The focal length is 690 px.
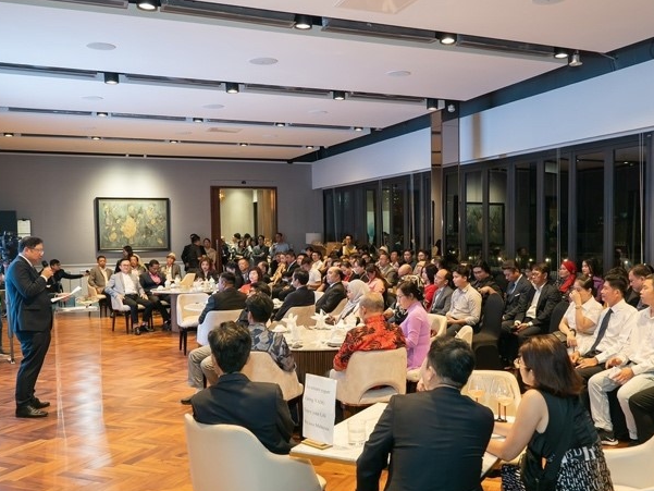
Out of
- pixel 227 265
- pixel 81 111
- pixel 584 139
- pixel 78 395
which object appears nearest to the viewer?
pixel 78 395

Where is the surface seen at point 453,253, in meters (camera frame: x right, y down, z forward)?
(2.16, 0.13, 11.78)

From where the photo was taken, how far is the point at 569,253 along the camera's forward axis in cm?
938

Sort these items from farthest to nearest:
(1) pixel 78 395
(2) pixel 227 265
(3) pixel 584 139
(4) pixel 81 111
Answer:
(2) pixel 227 265
(4) pixel 81 111
(3) pixel 584 139
(1) pixel 78 395

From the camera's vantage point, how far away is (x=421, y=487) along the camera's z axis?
8.31 feet

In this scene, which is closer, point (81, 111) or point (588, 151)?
point (588, 151)

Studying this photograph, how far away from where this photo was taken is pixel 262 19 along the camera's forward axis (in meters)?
6.35

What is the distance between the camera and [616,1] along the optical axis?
5.85m

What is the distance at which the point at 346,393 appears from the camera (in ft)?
16.3

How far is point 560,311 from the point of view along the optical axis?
24.1 feet

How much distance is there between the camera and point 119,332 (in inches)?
471

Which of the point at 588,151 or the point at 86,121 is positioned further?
the point at 86,121

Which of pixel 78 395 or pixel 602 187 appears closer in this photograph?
pixel 78 395

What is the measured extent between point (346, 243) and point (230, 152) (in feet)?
12.2

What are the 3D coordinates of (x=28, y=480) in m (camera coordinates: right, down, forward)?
(-2.03, 1.61, 4.75)

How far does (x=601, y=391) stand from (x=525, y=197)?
5479 mm

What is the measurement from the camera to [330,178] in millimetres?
17157

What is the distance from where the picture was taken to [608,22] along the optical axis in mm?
6439

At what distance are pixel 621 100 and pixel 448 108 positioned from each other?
345cm

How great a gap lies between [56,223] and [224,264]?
4.25m

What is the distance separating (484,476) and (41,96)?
351 inches

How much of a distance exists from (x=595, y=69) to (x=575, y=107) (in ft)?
1.87

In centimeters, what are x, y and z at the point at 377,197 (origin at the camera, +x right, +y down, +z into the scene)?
(110, -104, 1514)
